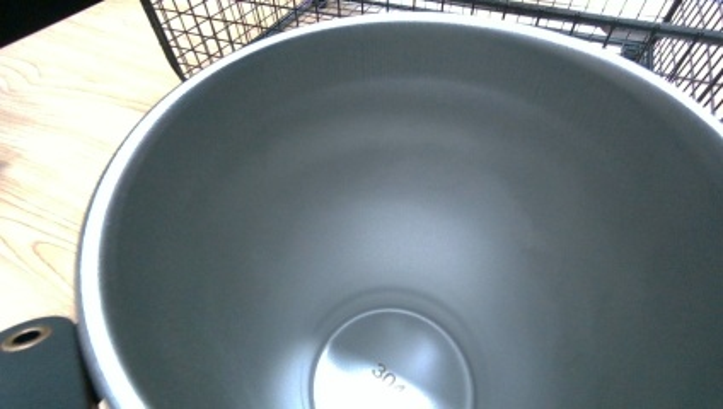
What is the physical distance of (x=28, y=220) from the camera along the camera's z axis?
223mm

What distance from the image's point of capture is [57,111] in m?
0.296

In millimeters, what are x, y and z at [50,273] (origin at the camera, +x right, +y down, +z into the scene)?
(-167, 37, 198)

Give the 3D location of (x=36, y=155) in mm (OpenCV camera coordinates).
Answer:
(-231, -34, 262)

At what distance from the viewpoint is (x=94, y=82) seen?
321 millimetres

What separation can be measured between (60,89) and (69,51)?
71mm

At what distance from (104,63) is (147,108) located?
102 millimetres

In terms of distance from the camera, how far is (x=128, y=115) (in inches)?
11.31

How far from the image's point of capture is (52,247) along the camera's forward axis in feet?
0.684

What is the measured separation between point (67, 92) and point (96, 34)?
10.8cm

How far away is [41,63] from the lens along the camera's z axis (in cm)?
34.8

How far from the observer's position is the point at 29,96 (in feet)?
1.027

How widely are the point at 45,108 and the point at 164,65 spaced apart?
0.099 metres

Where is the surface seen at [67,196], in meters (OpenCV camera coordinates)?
(-0.187, -0.005, 0.234)

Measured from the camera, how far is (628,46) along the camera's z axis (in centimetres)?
29.7

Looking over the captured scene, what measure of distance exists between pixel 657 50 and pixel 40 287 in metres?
0.440

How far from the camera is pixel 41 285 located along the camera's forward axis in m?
0.193
